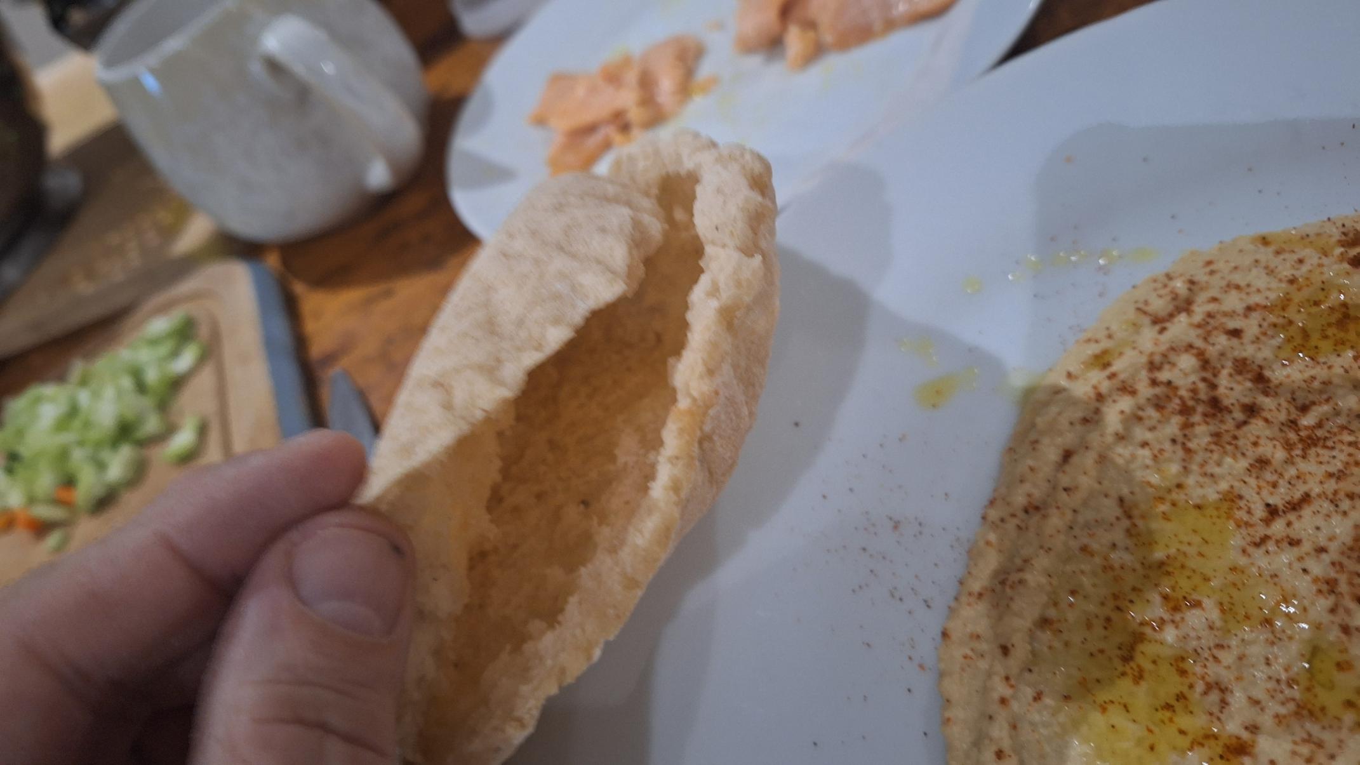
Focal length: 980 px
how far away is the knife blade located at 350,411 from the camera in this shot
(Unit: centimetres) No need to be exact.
29
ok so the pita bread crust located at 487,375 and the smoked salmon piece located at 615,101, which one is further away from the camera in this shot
smoked salmon piece
